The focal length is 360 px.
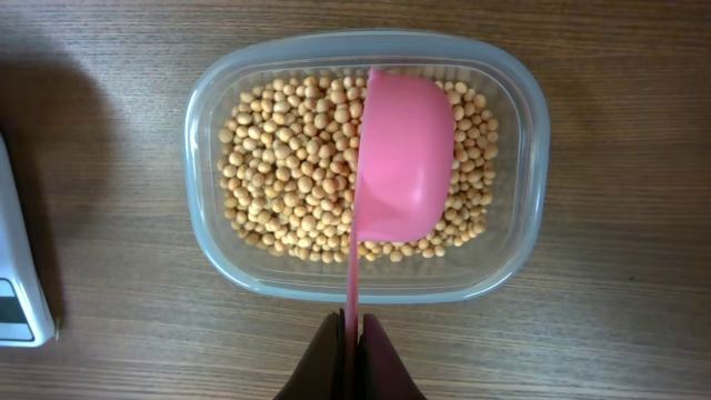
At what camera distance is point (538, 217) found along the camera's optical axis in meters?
0.157

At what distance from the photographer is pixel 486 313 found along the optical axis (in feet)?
0.809

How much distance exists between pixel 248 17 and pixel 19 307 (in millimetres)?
259

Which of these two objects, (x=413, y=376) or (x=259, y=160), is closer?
(x=259, y=160)

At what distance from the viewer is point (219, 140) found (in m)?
0.171

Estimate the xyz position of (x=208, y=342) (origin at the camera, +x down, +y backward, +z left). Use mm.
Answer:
(108, -271, 108)

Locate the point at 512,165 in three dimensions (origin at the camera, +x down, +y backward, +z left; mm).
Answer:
(-16, -168, -75)

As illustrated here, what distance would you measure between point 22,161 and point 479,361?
0.352 meters

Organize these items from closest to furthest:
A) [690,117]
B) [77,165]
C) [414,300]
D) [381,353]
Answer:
[381,353] → [414,300] → [690,117] → [77,165]

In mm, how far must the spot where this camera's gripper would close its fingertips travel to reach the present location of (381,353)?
26

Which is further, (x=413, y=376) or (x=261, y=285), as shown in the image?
(x=413, y=376)

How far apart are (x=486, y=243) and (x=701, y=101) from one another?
158 millimetres

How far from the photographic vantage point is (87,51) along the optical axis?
230 mm

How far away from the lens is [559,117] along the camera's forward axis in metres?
0.214

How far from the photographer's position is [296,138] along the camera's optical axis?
0.173 m

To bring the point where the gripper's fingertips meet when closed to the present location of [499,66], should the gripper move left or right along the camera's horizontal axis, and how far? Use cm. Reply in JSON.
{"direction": "right", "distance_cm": 5.9}

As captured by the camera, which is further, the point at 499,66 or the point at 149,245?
the point at 149,245

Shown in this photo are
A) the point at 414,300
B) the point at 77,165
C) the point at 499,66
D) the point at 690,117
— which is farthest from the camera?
the point at 77,165

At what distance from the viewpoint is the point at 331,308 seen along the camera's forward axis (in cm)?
25.5

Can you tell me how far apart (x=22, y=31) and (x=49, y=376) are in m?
0.262

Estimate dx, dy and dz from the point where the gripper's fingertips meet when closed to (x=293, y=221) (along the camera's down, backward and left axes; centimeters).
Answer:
(-2.4, -8.4, 2.9)

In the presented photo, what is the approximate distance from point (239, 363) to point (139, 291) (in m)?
0.092

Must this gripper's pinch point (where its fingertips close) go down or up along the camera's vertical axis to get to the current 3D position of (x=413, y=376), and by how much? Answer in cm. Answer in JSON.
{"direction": "down", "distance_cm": 9.4}

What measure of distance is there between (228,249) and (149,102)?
127mm

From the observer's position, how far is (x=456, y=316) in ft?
0.816

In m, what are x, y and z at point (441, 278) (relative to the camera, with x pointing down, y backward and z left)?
(0.039, -0.178, -0.044)

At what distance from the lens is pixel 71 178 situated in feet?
0.821
